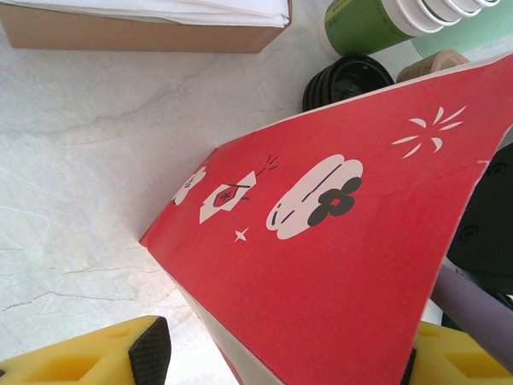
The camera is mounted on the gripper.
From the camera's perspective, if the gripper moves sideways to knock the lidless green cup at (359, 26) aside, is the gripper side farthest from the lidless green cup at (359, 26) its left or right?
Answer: left
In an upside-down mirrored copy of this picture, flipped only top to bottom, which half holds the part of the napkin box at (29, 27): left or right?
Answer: left
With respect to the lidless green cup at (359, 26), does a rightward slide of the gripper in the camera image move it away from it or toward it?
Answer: toward it
